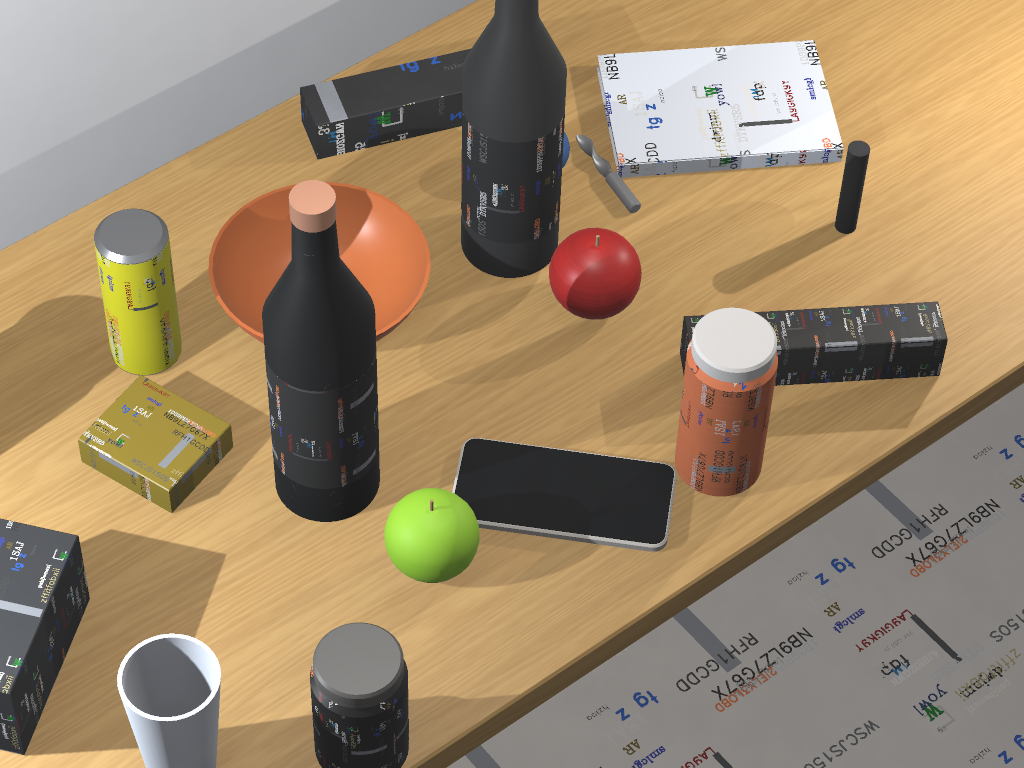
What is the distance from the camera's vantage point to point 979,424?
284.7cm

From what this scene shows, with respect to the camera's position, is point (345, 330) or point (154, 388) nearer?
point (345, 330)

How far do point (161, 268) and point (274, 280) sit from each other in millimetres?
154

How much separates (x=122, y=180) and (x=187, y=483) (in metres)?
0.59

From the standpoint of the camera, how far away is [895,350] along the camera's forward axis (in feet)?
6.51

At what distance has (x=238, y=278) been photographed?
2033mm

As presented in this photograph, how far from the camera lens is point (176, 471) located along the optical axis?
1908 millimetres

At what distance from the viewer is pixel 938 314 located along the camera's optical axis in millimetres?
1994

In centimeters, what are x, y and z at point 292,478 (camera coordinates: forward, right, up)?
(188.8, -15.5, -6.7)

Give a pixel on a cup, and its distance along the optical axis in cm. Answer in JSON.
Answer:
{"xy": [171, 691], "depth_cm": 176.4}

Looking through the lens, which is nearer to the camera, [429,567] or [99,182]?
[429,567]

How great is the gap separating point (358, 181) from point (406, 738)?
1.751ft

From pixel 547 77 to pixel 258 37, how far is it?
0.58 meters

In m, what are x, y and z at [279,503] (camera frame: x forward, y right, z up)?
(1.927, -0.167, -0.086)

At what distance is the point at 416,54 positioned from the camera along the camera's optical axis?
2217mm

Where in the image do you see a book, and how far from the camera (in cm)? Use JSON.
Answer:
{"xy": [718, 109], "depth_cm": 216.3}

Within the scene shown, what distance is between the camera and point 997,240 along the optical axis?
2.10m

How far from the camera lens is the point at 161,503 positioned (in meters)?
1.92

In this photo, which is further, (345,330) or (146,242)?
(146,242)
